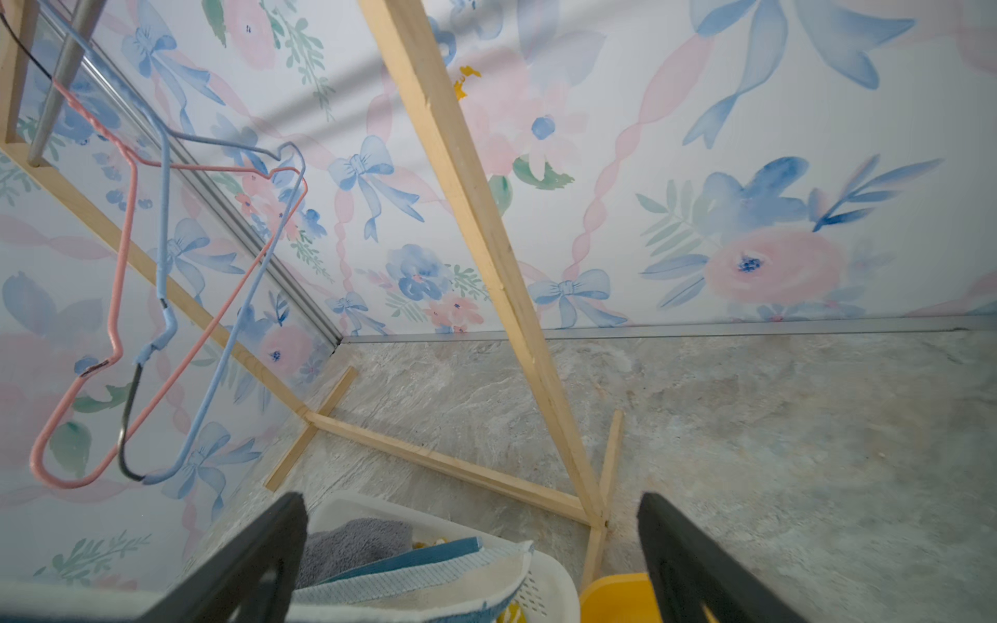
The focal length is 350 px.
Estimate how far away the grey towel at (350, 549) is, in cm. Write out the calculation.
Real size ≈ 4.2 cm
Edge pixels: (342, 526), (356, 566)
Size in pixels = √((356 - 342)² + (566 - 526)²) = 42 px
Distance from the camera = focal length · real size / size in pixels = 350 · 4.2 / 42 = 35.0 cm
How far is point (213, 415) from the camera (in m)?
0.75
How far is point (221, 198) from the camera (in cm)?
76.9
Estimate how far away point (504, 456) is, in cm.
52.9
